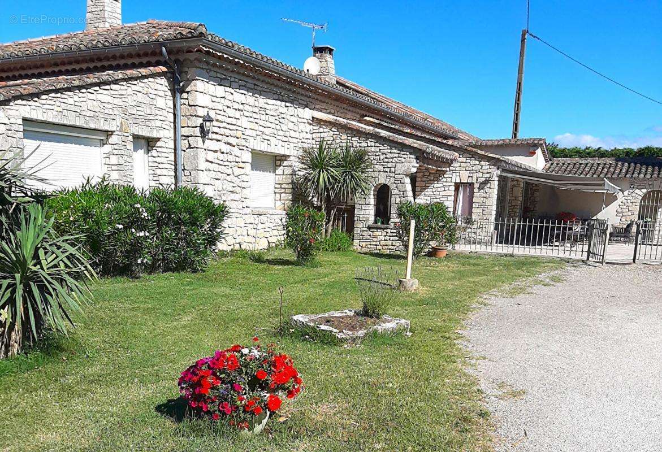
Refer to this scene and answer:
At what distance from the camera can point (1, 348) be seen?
4.02m

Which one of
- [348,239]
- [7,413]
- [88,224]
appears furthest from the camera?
[348,239]

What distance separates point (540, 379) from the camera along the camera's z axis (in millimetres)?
4242

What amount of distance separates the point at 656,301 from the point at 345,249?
7.30m

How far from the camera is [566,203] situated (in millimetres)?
19391

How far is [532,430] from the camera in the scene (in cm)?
332

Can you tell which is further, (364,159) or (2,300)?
(364,159)

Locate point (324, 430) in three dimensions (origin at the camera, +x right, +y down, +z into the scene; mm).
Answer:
(-49, 1489, 3266)

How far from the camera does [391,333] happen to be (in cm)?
527

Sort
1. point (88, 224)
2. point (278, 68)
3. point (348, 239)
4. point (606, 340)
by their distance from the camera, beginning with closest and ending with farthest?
point (606, 340), point (88, 224), point (278, 68), point (348, 239)

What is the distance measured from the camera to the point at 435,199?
14.9 meters

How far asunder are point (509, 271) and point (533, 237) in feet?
29.3

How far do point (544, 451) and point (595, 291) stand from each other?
634cm

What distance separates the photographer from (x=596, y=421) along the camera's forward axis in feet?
11.3

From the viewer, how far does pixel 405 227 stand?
1152 cm

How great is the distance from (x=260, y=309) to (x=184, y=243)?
2.75 metres

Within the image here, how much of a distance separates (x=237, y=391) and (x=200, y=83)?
814 cm

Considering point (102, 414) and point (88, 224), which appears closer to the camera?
point (102, 414)

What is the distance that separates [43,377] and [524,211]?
19.1m

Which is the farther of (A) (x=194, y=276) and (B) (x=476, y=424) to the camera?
(A) (x=194, y=276)

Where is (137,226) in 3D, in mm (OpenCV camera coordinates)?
(-3267, 5, 7594)

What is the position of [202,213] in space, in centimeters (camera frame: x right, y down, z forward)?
(-238, -23, 830)

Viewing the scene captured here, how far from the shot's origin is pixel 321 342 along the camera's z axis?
5023 millimetres
